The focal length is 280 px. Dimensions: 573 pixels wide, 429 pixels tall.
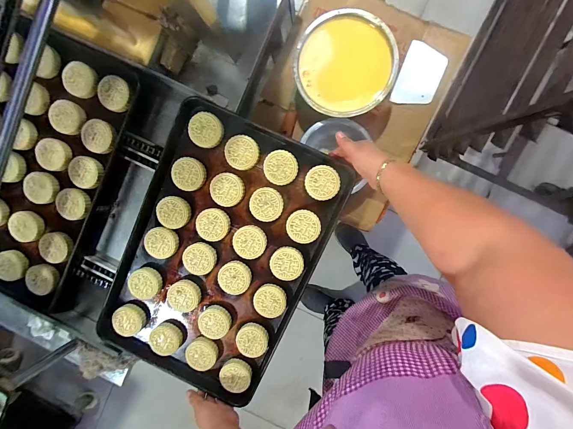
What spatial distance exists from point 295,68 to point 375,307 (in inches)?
23.26

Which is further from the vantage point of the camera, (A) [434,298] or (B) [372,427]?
(A) [434,298]

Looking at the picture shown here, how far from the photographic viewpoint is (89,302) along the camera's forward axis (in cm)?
74.1

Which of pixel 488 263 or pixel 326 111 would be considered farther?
pixel 326 111

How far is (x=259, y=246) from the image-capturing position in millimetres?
617

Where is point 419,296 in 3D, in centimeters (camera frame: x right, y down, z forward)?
(26.4, 16.4, 56.5)

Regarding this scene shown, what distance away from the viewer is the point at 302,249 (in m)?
0.63

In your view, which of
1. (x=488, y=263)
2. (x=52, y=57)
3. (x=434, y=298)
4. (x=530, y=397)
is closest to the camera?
(x=530, y=397)

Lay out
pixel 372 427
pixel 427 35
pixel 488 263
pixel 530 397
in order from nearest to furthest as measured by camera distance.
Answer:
1. pixel 530 397
2. pixel 372 427
3. pixel 488 263
4. pixel 427 35

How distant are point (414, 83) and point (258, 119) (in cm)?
41.1

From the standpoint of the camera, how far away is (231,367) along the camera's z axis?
65.2 cm

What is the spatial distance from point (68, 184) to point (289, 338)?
1.02 metres

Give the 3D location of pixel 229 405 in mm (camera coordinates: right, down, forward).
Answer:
(-130, 438, 652)

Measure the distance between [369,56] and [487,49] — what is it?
2.072ft

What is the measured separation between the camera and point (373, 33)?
25.54 inches

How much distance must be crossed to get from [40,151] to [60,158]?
0.04 meters

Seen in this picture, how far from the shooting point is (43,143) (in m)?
0.65

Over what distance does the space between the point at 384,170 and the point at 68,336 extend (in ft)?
2.86

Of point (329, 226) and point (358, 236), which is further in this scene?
point (358, 236)

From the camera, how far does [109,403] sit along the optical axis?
4.979 feet

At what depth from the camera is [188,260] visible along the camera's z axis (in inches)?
25.15

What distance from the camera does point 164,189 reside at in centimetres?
65.5

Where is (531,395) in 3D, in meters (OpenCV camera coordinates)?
(0.142, 0.105, 0.165)
